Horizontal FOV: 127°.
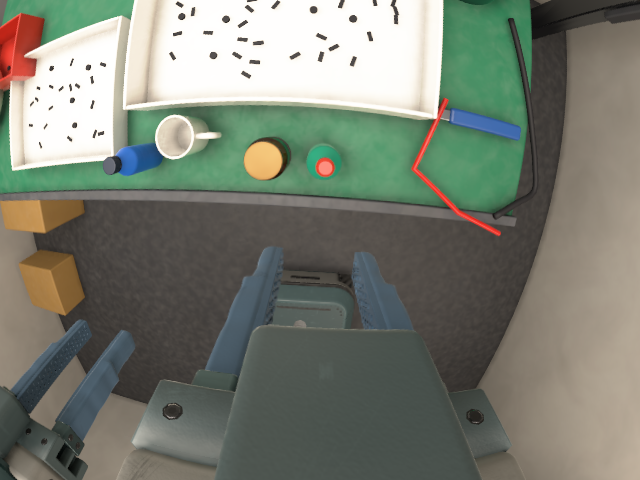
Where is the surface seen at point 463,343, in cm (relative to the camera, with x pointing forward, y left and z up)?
(172.0, -97.8, -70.6)

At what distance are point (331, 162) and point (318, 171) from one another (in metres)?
0.023

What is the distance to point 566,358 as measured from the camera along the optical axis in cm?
108.7

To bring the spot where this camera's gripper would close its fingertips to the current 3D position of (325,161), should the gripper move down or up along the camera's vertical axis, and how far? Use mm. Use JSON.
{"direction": "up", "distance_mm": 126}

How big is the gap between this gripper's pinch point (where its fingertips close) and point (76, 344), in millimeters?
215

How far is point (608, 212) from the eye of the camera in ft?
2.980

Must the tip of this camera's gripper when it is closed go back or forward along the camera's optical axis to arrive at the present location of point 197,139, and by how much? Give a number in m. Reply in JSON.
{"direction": "forward", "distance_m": 0.301}

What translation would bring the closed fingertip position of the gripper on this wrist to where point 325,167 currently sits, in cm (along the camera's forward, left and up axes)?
(24.1, -0.9, 11.8)

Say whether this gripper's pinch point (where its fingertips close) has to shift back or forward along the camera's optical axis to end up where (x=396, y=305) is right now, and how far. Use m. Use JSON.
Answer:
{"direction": "back", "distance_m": 0.054}

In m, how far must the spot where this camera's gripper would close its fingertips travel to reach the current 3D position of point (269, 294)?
0.056

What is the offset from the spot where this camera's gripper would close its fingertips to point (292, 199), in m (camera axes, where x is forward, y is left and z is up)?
(0.400, 0.053, 0.093)

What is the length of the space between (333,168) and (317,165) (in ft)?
0.078

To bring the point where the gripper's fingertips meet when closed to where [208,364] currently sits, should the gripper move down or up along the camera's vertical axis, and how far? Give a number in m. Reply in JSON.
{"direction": "down", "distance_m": 0.024}

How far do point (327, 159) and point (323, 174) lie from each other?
0.90 inches

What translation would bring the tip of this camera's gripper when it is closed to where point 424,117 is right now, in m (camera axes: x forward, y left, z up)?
(0.287, -0.185, 0.229)

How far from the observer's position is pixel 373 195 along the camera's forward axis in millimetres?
585

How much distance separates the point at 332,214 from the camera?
4.523 feet

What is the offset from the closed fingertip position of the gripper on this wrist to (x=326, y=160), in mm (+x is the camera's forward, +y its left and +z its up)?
(239, -10, 128)

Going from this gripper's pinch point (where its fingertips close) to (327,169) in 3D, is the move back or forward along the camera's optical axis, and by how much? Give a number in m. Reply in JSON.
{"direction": "forward", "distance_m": 0.242}

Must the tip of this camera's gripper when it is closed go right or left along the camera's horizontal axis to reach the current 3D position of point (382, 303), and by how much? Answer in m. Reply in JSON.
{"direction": "right", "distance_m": 0.027}
